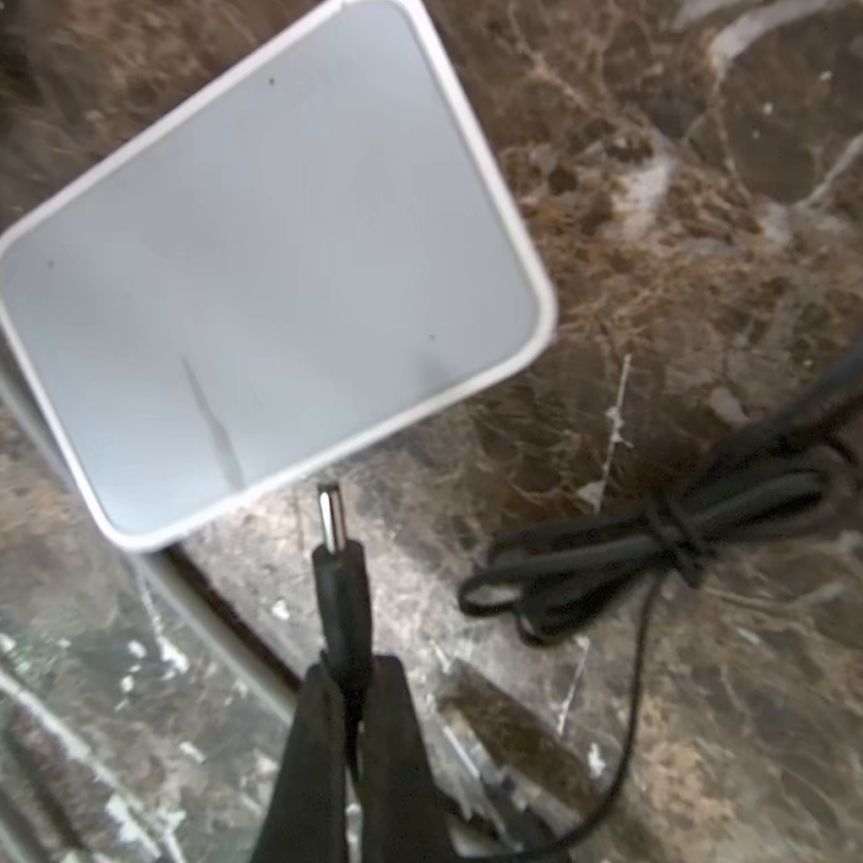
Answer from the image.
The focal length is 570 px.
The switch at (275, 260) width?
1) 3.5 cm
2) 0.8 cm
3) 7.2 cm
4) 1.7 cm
3)

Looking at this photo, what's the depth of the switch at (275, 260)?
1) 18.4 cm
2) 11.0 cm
2)

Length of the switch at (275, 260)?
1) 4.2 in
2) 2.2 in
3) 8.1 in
1)

